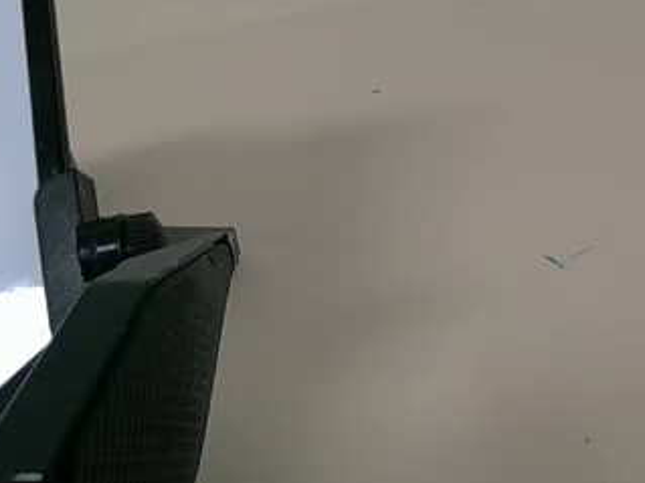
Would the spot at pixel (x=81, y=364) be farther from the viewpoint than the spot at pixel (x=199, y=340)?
no

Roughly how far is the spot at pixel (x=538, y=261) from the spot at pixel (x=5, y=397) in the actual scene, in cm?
18.7 cm

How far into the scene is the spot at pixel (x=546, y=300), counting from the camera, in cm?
22.3 cm

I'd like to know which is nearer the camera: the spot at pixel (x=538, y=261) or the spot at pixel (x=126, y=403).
the spot at pixel (x=126, y=403)

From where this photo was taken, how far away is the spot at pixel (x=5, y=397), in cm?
7.3 cm

